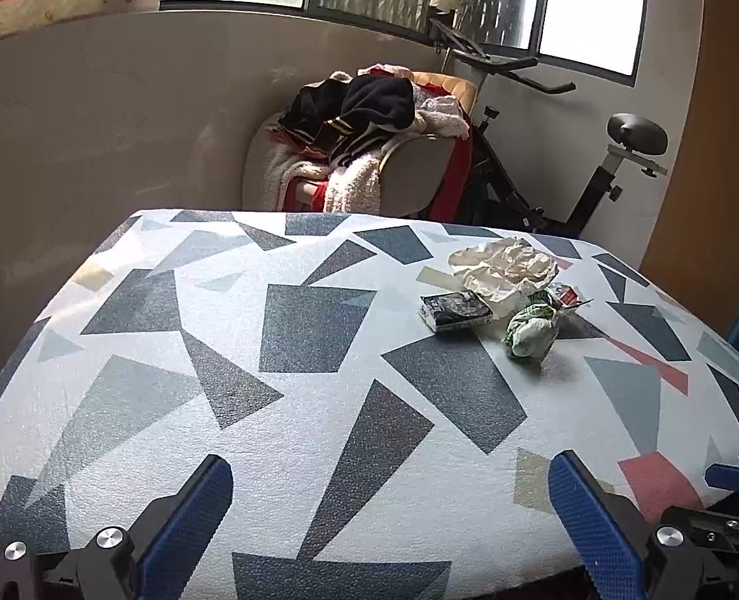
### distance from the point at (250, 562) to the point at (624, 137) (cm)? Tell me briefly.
Taking depth into account, the point at (250, 562) and the point at (624, 137) are 124.0 centimetres apart.

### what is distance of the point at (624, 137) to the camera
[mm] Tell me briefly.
Relative to the camera, the point at (624, 137) sits at a depth of 887 millimetres.

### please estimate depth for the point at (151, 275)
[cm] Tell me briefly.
The point at (151, 275) has a depth from the camera of 41.2 centimetres.

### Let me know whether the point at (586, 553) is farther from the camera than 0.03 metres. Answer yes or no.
yes

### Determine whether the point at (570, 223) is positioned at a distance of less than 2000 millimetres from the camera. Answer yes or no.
yes

